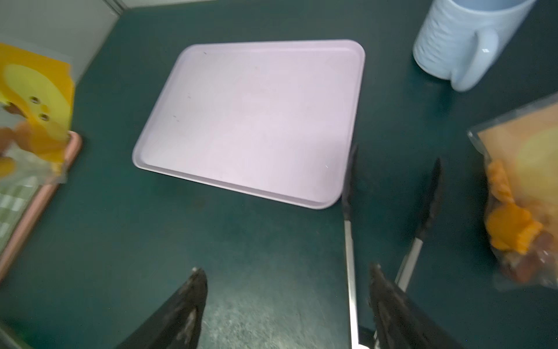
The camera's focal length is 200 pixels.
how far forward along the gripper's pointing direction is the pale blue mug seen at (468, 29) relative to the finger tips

213mm

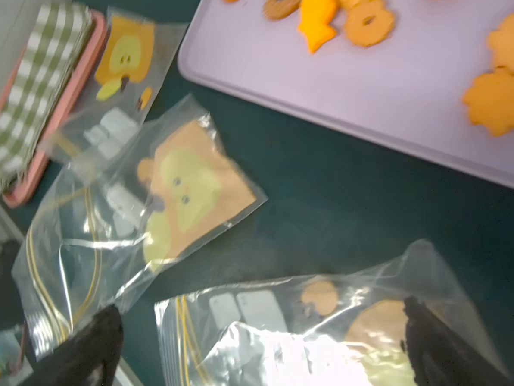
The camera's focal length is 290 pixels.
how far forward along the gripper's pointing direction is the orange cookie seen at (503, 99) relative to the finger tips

132mm

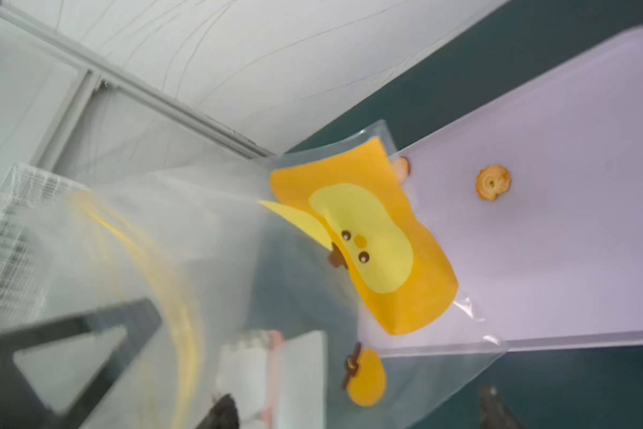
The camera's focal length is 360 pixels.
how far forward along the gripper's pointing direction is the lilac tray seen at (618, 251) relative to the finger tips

193mm

